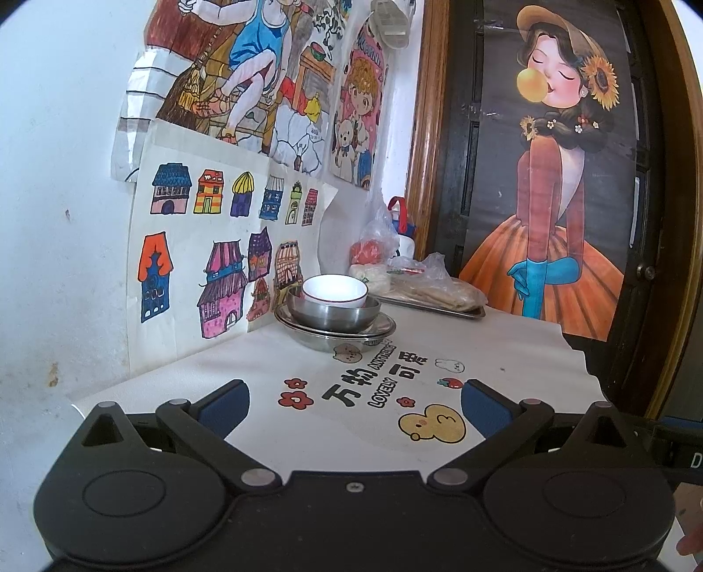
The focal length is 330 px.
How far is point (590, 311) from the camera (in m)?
0.926
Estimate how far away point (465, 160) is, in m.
0.970
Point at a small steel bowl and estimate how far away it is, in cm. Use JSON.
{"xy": [330, 318], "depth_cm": 39.2}
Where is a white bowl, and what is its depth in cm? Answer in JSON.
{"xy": [340, 291], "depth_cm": 43.9}
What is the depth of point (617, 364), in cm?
91.2
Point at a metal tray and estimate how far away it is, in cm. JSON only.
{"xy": [479, 312], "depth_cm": 66.8}
